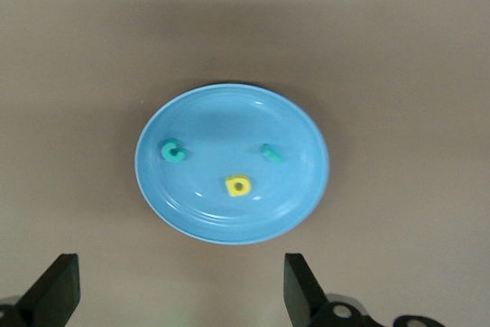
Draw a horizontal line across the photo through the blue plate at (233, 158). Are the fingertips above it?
No.
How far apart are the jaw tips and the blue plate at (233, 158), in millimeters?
219 millimeters.
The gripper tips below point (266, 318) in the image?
No.
